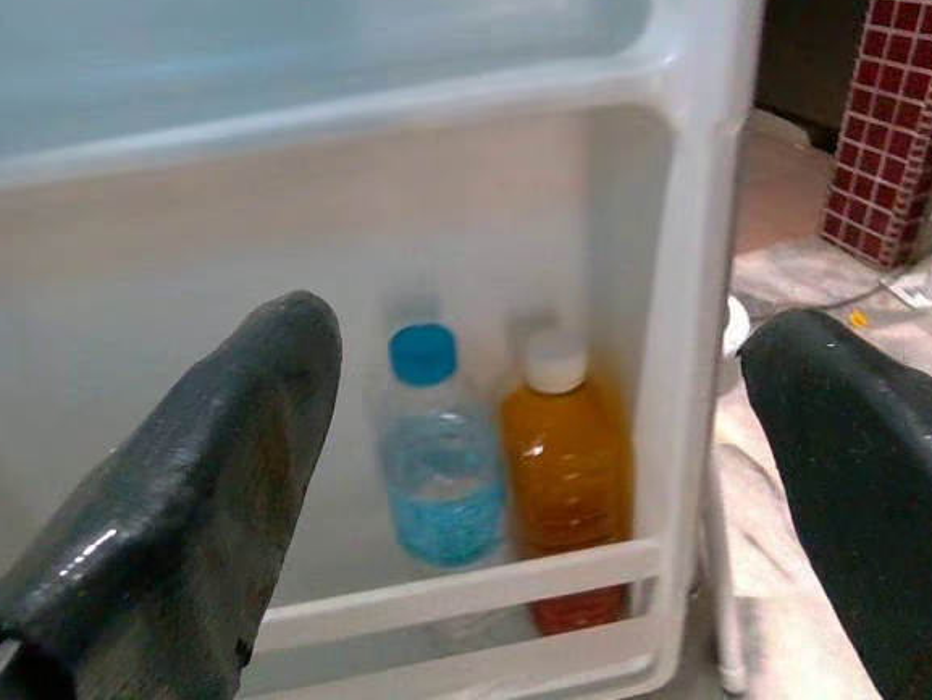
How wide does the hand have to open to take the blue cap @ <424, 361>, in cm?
About 3.0 centimetres, judging by the image.

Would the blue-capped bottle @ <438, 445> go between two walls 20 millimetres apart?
no

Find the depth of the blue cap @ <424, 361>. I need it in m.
0.292 metres from the camera.

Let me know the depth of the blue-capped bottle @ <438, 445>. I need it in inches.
Looks like 12.1 inches.

